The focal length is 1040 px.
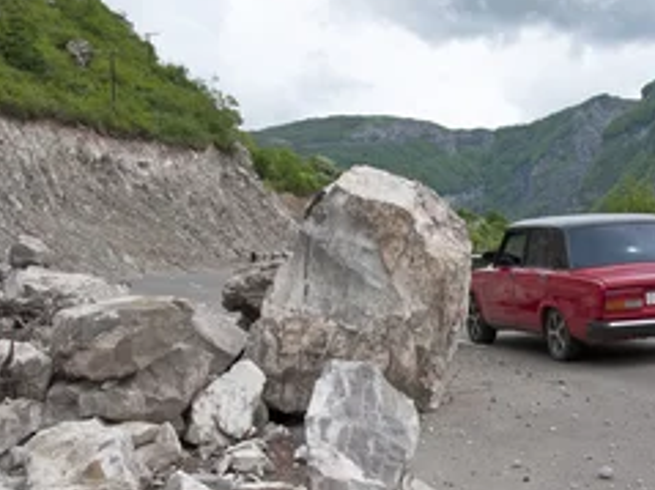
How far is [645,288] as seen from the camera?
11059 millimetres

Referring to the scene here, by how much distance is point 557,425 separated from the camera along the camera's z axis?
812cm

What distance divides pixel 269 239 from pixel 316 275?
140 ft

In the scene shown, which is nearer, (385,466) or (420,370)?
(385,466)

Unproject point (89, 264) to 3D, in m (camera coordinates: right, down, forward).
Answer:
(-7.74, 0.69, 35.18)

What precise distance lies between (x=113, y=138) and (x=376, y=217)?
3749cm

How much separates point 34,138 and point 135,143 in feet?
24.7

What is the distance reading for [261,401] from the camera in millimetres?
7863

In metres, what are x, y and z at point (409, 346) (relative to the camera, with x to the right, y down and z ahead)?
(0.71, 0.87, 8.90)

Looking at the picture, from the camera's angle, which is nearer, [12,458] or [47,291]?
[12,458]

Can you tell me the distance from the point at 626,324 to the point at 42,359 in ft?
20.6

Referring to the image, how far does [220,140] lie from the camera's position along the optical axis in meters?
54.8

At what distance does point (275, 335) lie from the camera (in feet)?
27.6

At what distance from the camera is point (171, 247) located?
4298cm

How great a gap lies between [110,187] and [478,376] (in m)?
34.3

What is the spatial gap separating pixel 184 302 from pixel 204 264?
1428 inches

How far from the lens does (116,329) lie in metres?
7.39

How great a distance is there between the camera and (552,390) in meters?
9.78

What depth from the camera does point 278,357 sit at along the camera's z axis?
8.31 meters

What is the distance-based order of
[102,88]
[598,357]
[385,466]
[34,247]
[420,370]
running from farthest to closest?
[102,88] > [34,247] > [598,357] > [420,370] > [385,466]

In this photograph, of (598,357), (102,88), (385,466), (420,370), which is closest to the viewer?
(385,466)

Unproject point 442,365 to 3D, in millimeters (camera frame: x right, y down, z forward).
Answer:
(1027, 1074, 9169)
